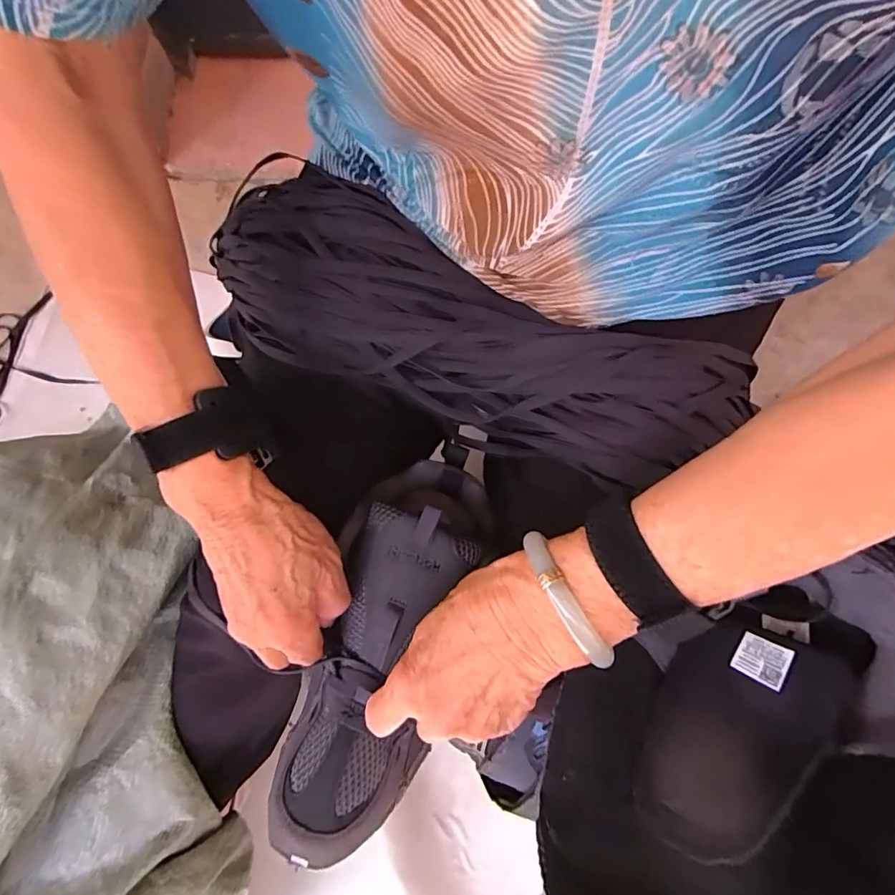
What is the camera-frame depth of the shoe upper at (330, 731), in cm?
32.2
